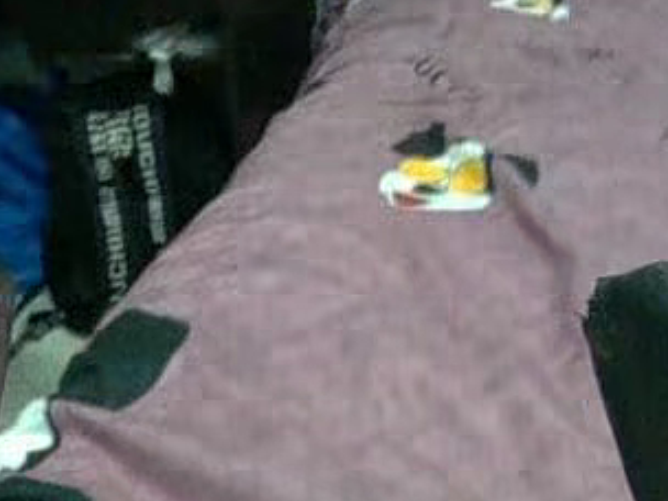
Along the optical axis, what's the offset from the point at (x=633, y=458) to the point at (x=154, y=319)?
0.400 m
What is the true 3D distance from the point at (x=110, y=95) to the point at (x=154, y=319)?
0.736 m
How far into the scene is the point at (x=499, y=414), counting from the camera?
0.394 m
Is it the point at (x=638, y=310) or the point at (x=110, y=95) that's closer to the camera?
the point at (x=638, y=310)
